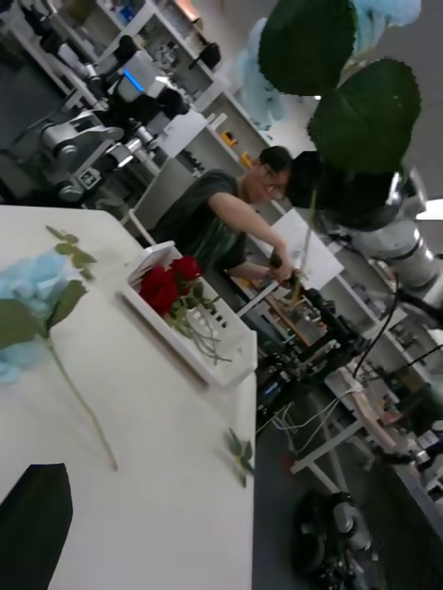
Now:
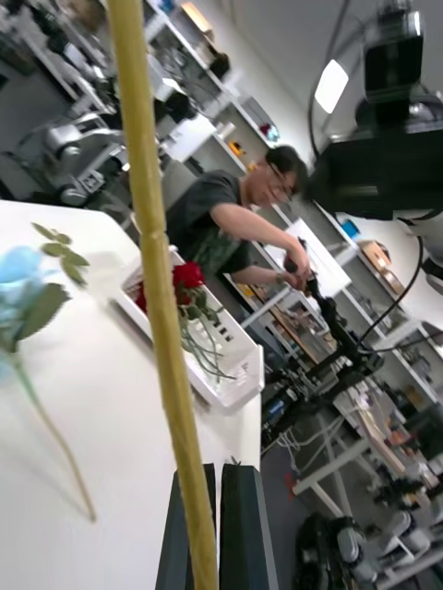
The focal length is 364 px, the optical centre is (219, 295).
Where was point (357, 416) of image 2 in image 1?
[351, 398]
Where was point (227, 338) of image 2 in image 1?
[223, 325]
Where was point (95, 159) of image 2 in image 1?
[91, 156]
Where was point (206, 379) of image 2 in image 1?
[204, 361]
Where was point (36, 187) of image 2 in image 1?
[34, 185]
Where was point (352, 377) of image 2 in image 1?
[340, 358]
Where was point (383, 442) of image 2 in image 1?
[376, 421]
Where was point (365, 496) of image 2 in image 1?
[361, 475]
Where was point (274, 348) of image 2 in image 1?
[271, 335]
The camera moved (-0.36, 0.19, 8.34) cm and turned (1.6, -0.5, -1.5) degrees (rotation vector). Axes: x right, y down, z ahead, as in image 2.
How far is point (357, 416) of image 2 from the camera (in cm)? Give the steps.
In image 1: (351, 398)
Lens distortion: small
With the camera's turn undone = (351, 398) rotated by (-1.6, 0.5, 1.5) degrees = (353, 413)
Disparity in x = 353 − 357 = -4 px, too small to triangulate
Depth ≈ 294.5 cm
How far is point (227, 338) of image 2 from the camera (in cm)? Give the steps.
In image 1: (223, 325)
Lens distortion: small
With the camera's turn undone = (223, 325) rotated by (-1.6, 0.5, 1.5) degrees = (225, 335)
Disparity in y = 335 − 338 = -3 px, too small to triangulate
Depth ≈ 95.5 cm
